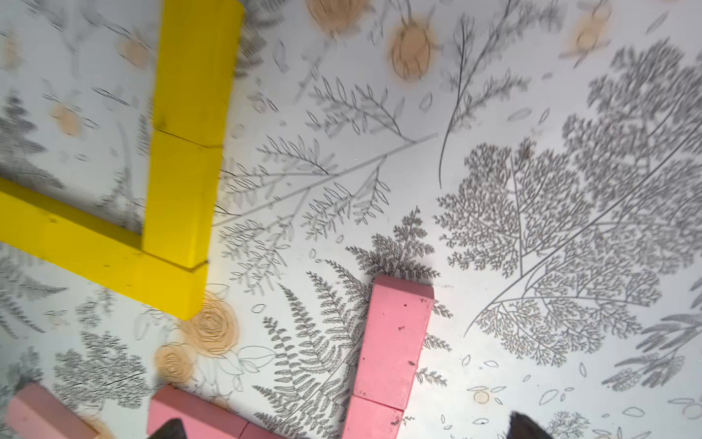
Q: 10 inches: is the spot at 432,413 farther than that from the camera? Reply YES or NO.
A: NO
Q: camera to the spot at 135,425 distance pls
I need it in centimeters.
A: 23.2 centimeters
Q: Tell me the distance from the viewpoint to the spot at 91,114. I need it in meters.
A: 0.191 meters
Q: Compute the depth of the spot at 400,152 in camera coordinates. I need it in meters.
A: 0.163 meters
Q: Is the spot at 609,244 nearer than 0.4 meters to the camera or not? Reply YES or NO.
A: YES
